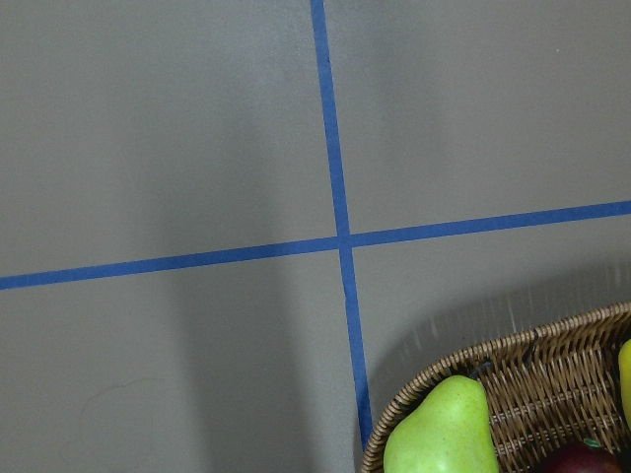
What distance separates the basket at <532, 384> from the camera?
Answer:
roughly 33.4 cm
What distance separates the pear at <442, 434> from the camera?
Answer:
roughly 28.2 cm
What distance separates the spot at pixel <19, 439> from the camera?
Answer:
roughly 37.2 cm
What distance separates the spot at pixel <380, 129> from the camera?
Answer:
roughly 34.9 cm
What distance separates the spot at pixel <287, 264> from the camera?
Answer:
roughly 35.6 cm
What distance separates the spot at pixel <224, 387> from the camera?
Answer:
roughly 36.1 cm
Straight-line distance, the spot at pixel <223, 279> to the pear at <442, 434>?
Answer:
roughly 19.2 cm
